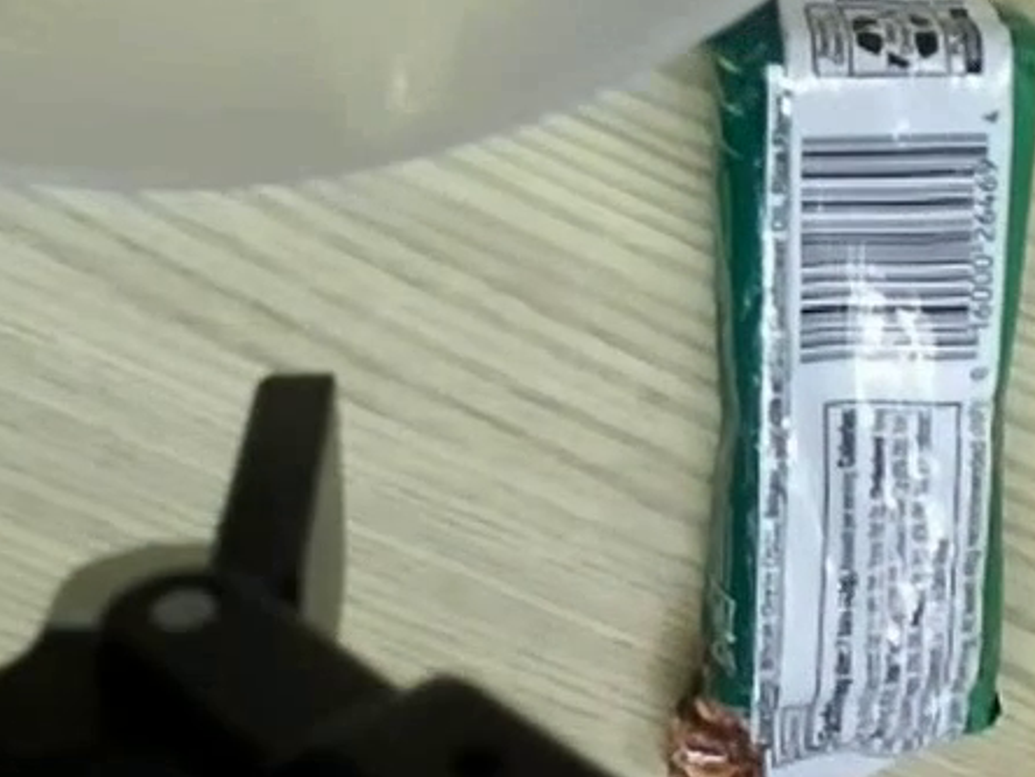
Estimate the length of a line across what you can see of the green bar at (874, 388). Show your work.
True size ≈ 3.9 cm
Opposite edges: (722, 381), (1006, 395)
Apparent size = √((1006 - 722)² + (395 - 381)²) = 284 px
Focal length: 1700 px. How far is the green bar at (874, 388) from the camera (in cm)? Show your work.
Distance = focal length · true size / apparent size = 1700 · 3.9 / 284 = 23.3 cm
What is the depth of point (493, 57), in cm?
17.1
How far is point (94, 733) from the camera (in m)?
0.105
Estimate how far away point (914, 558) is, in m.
0.242
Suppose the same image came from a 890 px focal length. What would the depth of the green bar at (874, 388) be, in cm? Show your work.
Distance = focal length · true size / apparent size = 890 · 3.9 / 284 = 12.2 cm
